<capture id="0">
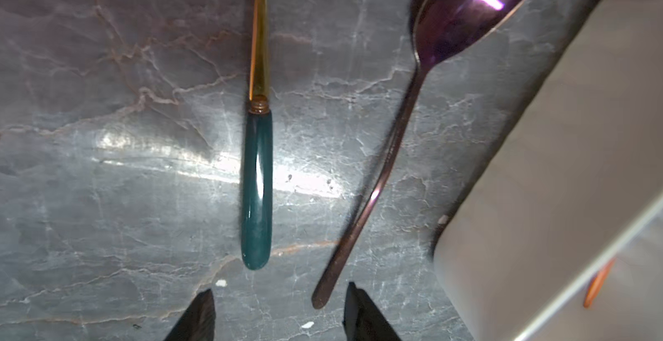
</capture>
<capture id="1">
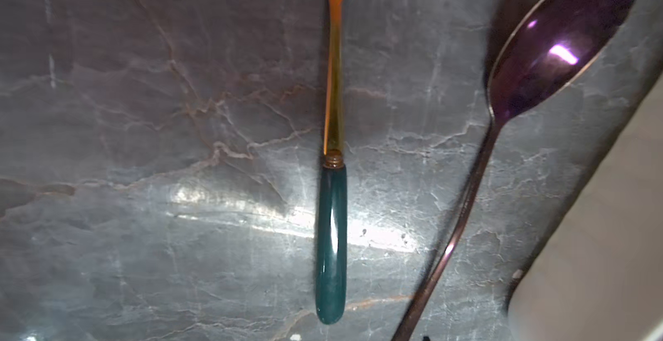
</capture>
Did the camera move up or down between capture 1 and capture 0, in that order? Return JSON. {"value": "down"}
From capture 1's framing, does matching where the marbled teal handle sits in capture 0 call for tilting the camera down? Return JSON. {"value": "yes"}
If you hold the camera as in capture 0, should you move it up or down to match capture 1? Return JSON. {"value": "up"}
